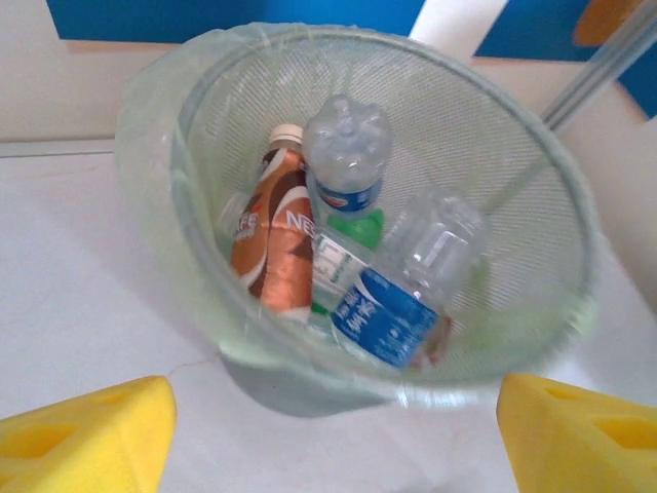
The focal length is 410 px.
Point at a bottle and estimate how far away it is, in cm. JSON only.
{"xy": [386, 313], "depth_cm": 26.1}
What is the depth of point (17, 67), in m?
0.432
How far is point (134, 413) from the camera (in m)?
0.077
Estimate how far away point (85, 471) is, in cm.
6.3
